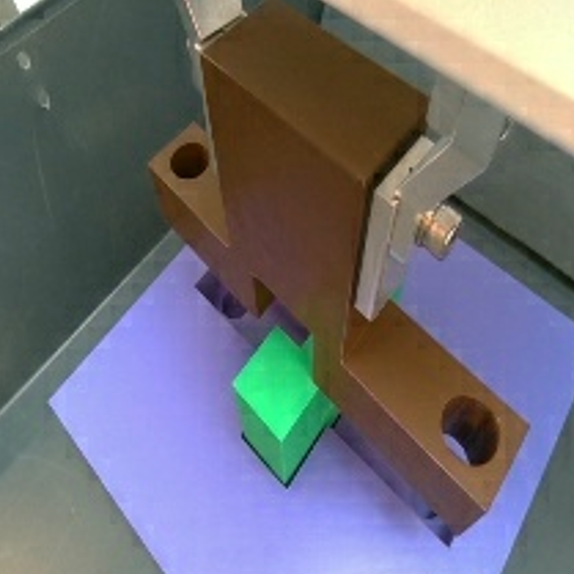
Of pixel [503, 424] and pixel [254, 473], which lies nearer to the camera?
pixel [503, 424]
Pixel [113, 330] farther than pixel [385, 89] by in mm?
about 146 millimetres
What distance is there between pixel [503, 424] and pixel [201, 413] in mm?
about 154 millimetres
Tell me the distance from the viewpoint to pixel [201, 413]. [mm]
about 239 millimetres
